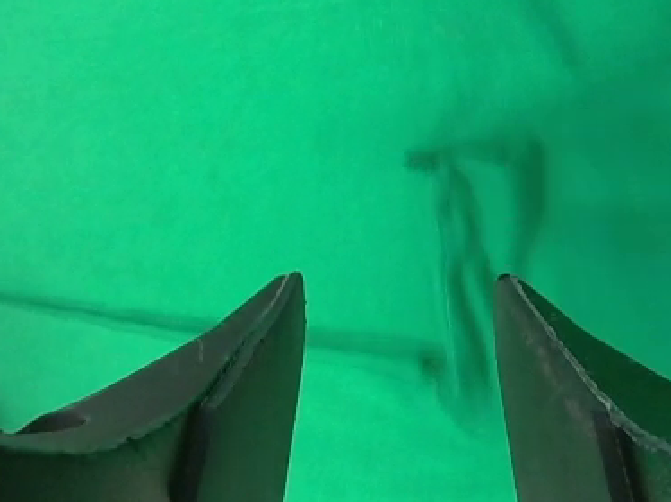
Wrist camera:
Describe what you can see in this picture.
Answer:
Two dark gripper fingers reach in from the bottom corners over a creased, bright green cloth-like surface.
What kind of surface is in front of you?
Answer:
It is a bright green, fabric-like surface with some creases.
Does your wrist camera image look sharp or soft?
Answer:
Soft and slightly blurry
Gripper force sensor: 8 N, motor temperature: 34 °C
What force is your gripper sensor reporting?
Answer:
My gripper force sensor is reporting 8 N.
Is the spot at (160, 481) located more distant from the camera compared to the spot at (27, 316)? True or false?
Answer:
false
